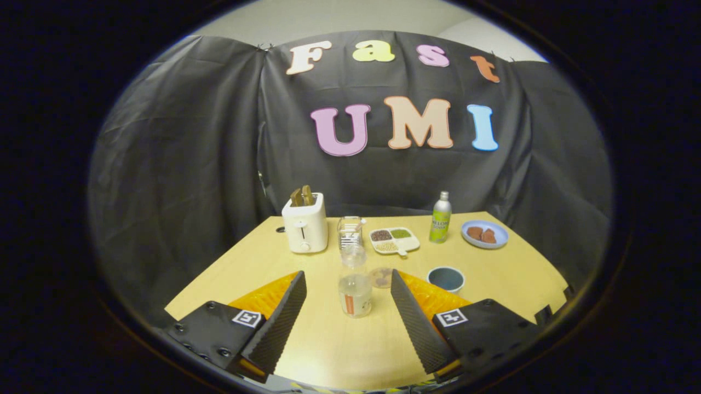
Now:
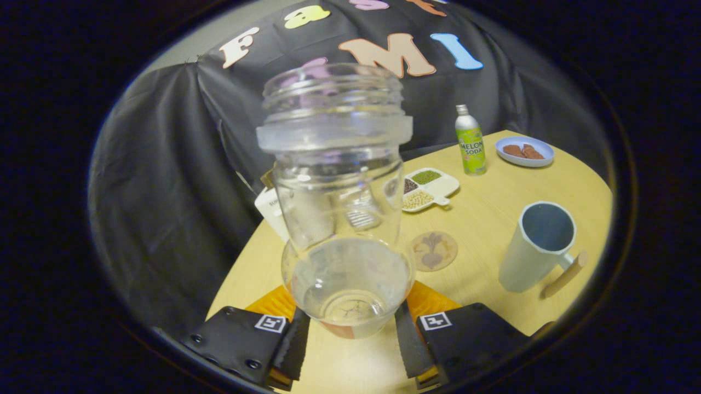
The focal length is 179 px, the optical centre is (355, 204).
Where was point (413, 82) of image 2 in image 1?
[428, 152]
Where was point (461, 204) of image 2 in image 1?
[414, 258]
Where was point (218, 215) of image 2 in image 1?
[231, 202]
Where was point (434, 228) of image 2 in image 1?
[390, 266]
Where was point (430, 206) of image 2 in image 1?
[394, 253]
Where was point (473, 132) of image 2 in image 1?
[444, 214]
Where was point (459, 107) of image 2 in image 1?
[442, 194]
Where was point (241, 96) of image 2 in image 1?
[292, 111]
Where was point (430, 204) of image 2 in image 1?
[394, 252]
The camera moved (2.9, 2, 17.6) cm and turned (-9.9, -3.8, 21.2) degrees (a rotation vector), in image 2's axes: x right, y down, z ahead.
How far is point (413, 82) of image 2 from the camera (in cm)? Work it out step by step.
Match in image 1: (428, 152)
Lens distortion: too large to triangulate
Depth by eye ≈ 51.6 cm
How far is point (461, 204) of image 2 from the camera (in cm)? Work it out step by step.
Match in image 1: (414, 258)
Lens distortion: too large to triangulate
Depth by eye ≈ 29.8 cm
